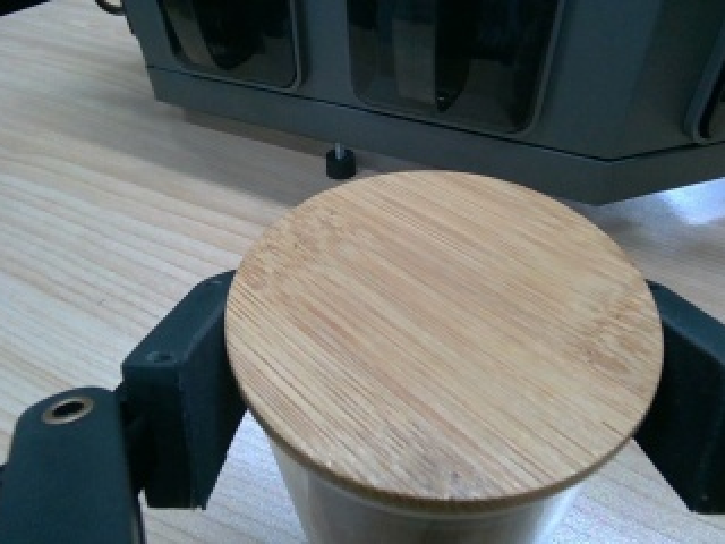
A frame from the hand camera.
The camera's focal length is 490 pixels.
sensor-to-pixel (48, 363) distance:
18.0 centimeters
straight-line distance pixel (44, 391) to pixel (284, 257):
14.6 centimeters
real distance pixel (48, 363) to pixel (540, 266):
18.1 centimeters
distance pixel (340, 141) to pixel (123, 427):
20.4 centimeters
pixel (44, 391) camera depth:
17.1 centimeters
